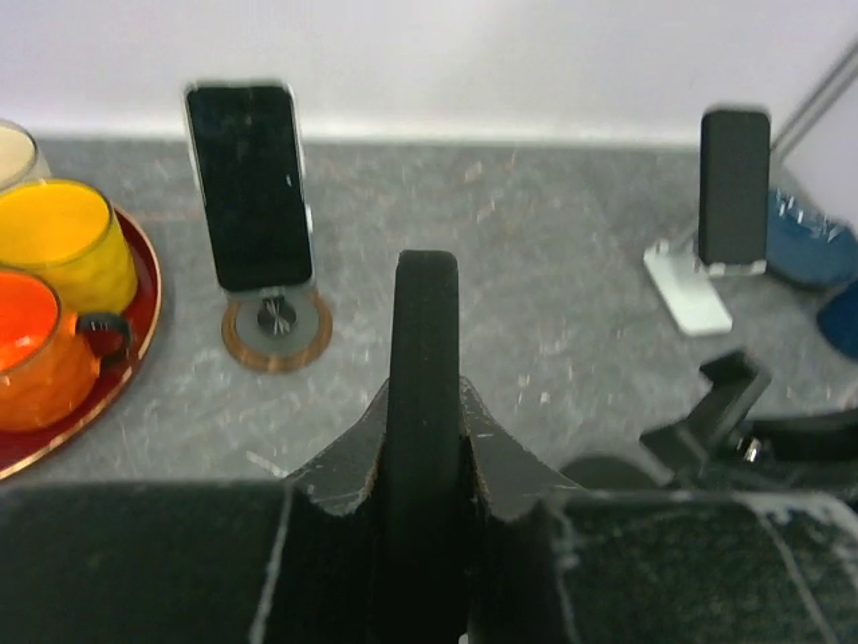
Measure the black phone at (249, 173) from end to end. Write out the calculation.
True size ~ 14.5 cm
Edge pixels: (237, 84), (266, 294)
Apparent size = sqrt((266 - 237)**2 + (294 - 84)**2) = 212 px
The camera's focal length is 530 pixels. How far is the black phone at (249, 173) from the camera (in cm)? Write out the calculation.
Distance = focal length * true size / apparent size = 530 * 14.5 / 212 = 36.2 cm
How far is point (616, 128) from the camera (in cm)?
72.8
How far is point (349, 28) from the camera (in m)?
0.55
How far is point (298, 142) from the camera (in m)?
0.37
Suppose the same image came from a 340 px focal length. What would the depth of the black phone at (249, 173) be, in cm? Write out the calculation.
Distance = focal length * true size / apparent size = 340 * 14.5 / 212 = 23.3 cm
